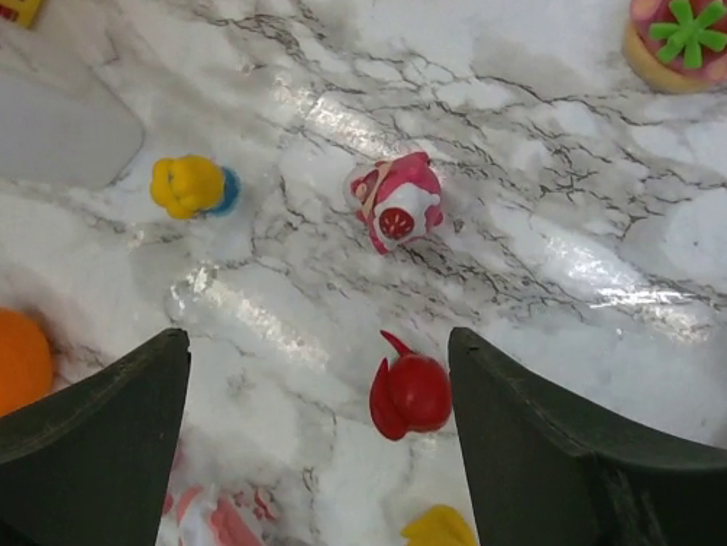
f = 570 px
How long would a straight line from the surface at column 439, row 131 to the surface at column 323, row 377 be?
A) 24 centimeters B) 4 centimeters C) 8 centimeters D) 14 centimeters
D
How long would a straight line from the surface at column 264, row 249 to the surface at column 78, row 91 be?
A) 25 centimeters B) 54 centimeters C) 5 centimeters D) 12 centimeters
D
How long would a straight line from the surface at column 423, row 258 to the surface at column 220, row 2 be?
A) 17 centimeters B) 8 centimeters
A
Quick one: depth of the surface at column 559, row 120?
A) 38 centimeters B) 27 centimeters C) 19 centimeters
B
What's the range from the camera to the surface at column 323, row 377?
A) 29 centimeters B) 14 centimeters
A
